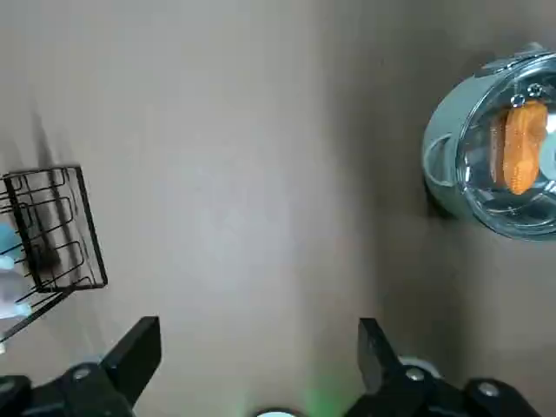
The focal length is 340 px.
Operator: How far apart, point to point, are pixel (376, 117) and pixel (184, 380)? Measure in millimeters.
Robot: 621 mm
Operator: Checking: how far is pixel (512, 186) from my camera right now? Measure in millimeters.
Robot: 505 mm
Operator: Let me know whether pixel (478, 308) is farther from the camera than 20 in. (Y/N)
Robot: Y
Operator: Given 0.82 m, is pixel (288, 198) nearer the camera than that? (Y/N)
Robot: Y
